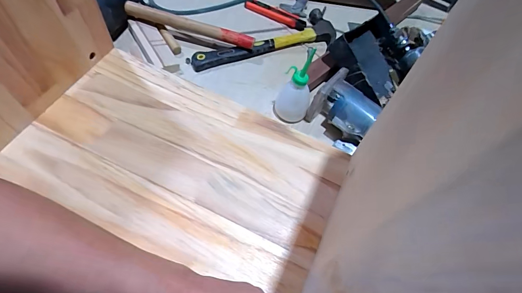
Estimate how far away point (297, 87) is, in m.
0.499
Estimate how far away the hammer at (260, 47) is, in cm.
65.8
